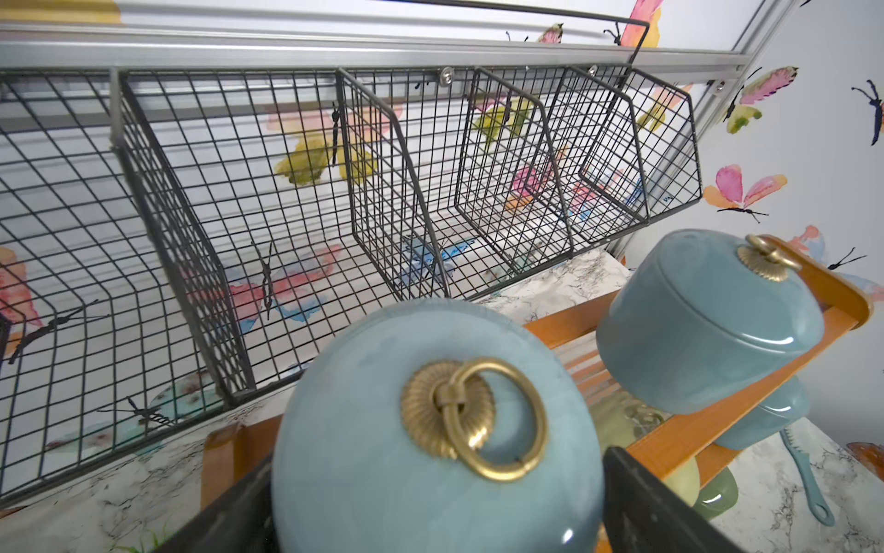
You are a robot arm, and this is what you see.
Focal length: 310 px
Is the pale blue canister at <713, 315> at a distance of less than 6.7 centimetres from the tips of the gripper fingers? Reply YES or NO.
NO.
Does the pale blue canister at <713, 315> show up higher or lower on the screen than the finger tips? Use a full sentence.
In the image, the pale blue canister at <713, 315> appears higher than the finger tips.
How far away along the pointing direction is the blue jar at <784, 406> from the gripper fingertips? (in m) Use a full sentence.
The along-axis distance from the fingertips to the blue jar at <784, 406> works out to 0.138 metres.
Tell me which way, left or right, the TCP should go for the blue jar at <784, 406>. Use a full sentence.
In this image, the blue jar at <784, 406> sits on the gripper's right.
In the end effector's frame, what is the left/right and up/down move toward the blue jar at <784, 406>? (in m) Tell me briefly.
Shift 0.304 metres to the right and 0.130 metres down.
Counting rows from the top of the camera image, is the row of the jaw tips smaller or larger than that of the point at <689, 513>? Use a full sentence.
The row number is smaller for the jaw tips.
